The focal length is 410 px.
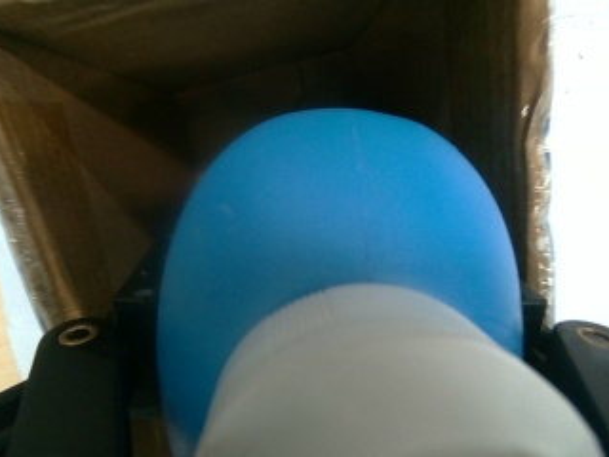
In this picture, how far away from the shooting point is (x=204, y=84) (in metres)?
0.22

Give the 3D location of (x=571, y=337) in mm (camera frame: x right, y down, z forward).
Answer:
(51, 21, 83)

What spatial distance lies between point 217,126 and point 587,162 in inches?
8.37

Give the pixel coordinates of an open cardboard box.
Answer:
(56, 172)

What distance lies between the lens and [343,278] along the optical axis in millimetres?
77

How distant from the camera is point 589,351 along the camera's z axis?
3.13 inches

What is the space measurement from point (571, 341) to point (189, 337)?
73 mm

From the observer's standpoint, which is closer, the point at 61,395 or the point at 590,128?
the point at 61,395

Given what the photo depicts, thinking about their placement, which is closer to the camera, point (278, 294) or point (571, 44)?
point (278, 294)

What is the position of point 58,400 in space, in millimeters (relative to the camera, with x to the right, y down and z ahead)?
(-39, 27, 62)

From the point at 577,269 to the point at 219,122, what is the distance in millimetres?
229

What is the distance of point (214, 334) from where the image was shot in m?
0.08

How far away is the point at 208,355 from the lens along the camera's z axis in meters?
0.08

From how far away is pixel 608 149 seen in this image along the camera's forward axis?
0.25 meters

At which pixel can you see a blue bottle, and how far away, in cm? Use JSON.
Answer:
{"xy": [341, 248], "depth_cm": 7.8}

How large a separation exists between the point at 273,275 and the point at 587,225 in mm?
248

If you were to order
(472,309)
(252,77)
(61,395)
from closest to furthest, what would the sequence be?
(61,395) → (472,309) → (252,77)

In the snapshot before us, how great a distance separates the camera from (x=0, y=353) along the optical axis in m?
0.27

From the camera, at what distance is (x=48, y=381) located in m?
0.07
